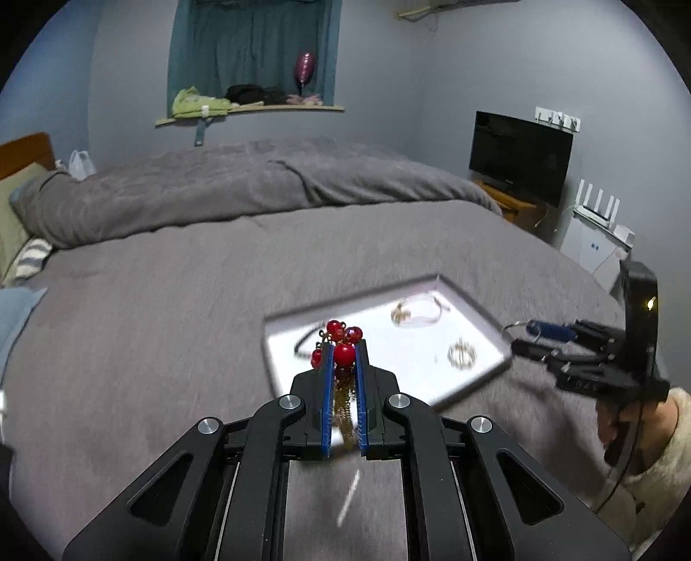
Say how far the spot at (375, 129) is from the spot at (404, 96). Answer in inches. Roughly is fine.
The distance is about 20in.
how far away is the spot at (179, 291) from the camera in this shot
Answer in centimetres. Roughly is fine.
Looks like 41cm.
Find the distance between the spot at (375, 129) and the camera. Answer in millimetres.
Estimated at 2219mm.
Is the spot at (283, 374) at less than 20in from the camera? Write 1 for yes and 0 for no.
1
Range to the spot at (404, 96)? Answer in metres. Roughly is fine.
I'd estimate 2.09m.
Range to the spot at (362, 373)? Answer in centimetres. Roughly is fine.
That's 10cm.
